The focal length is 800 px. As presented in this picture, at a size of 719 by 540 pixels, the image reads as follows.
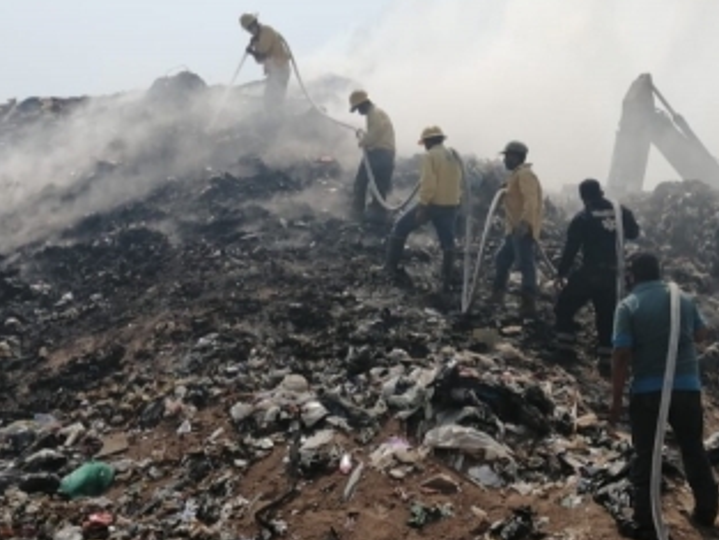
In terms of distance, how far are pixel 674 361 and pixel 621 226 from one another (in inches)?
107

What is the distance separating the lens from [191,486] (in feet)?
17.5

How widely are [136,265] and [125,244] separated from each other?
2.79 ft

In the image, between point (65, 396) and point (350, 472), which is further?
point (65, 396)

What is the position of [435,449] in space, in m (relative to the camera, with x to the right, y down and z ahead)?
(0.48, 1.13, 4.94)

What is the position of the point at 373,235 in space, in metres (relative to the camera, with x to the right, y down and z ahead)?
(0.21, -0.46, 10.73)

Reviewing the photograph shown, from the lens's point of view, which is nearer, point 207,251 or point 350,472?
point 350,472

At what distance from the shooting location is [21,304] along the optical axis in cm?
994

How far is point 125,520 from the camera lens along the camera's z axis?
505cm

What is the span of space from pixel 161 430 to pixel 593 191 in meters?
4.01

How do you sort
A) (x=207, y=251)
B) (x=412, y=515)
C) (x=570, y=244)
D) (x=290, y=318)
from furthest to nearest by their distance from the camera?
(x=207, y=251) → (x=290, y=318) → (x=570, y=244) → (x=412, y=515)

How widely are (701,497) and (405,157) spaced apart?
34.1ft

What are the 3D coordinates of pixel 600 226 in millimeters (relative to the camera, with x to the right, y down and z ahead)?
(2059, -374, 6609)

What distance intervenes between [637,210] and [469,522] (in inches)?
395

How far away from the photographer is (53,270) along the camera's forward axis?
1080cm

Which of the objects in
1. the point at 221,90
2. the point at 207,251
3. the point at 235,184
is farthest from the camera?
the point at 221,90

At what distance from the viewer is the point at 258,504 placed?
483cm

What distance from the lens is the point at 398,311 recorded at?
823 cm

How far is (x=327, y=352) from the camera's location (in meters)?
7.18

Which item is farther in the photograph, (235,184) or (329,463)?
(235,184)

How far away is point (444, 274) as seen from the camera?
876cm

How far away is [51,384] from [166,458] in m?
2.56

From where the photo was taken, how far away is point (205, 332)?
26.2 ft
